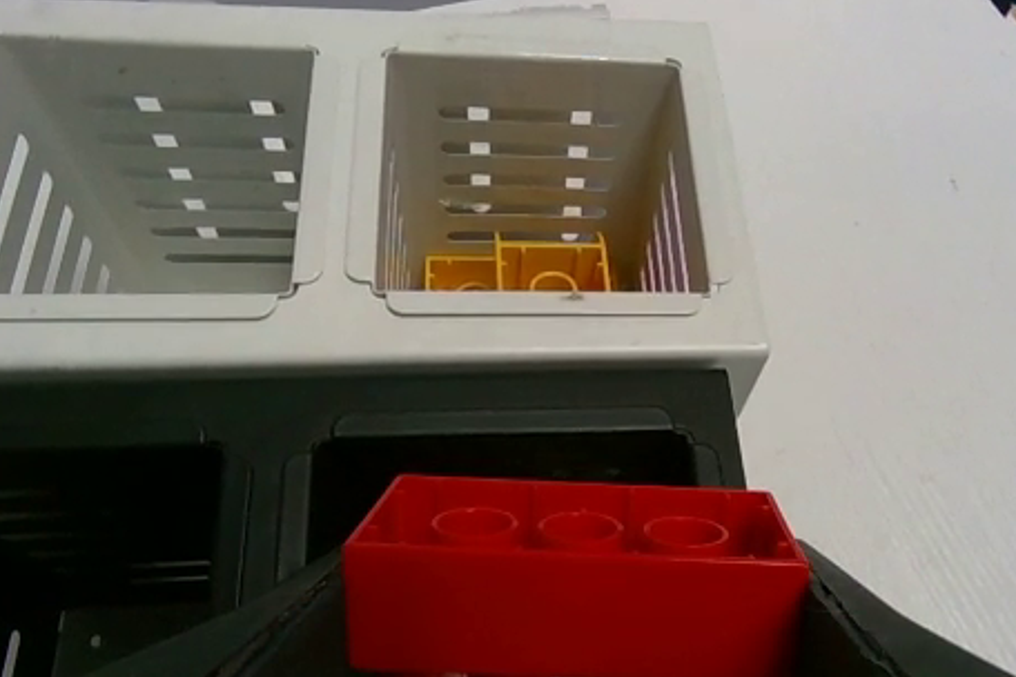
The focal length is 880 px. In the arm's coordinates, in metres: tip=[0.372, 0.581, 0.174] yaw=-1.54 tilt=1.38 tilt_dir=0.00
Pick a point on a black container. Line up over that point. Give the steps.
Black container: at (272, 517)
Where the gripper would land: (580, 559)
Error right in the picture ~ -0.057 m
Error up in the picture ~ 0.012 m
Picture right, in the arm's axes = (cos(yaw), sin(yaw)) = (cos(-1.54), sin(-1.54)) = (0.031, -1.000)
Picture up, in the arm's axes = (-sin(yaw), cos(yaw)) = (1.000, 0.031)
Move = error right * picture right + error up * picture up = -0.057 * (0.031, -1.000) + 0.012 * (1.000, 0.031) = (0.010, 0.057) m
Target = tip + move = (0.372, 0.581) + (0.010, 0.057) = (0.382, 0.638) m
Length of the move = sqrt(0.010**2 + 0.057**2) = 0.058 m
Lined up before the move (within 0.02 m)? 0.058 >= 0.02, so no
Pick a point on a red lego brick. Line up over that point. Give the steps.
Red lego brick: at (569, 580)
Where the gripper would land: (580, 559)
Error right in the picture ~ -0.003 m
Error up in the picture ~ -0.014 m
Picture right, in the arm's axes = (cos(yaw), sin(yaw)) = (cos(-1.54), sin(-1.54)) = (0.031, -1.000)
Picture up, in the arm's axes = (-sin(yaw), cos(yaw)) = (1.000, 0.031)
Move = error right * picture right + error up * picture up = -0.003 * (0.031, -1.000) + (-0.014) * (1.000, 0.031) = (-0.014, 0.003) m
Target = tip + move = (0.372, 0.581) + (-0.014, 0.003) = (0.358, 0.584) m
Length of the move = sqrt((-0.014)**2 + 0.003**2) = 0.014 m
Lined up before the move (within 0.02 m)? 0.014 < 0.02, so yes
